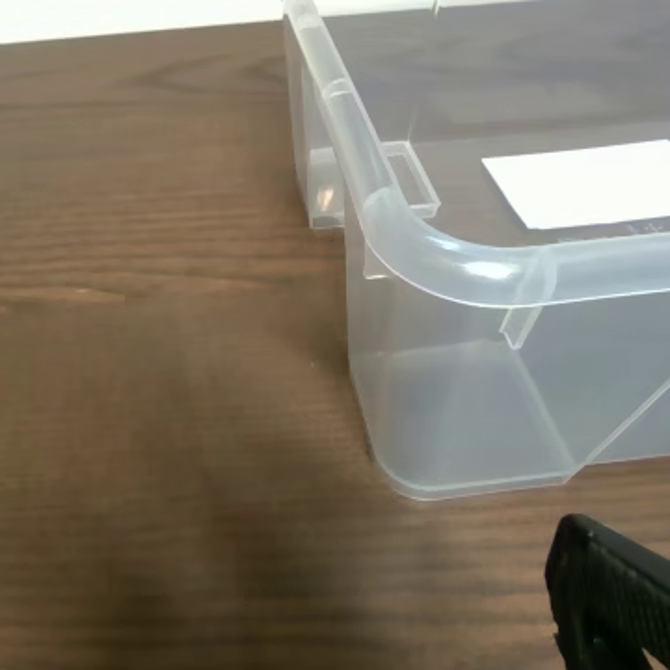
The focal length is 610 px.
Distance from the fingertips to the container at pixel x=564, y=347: 4.6 in.
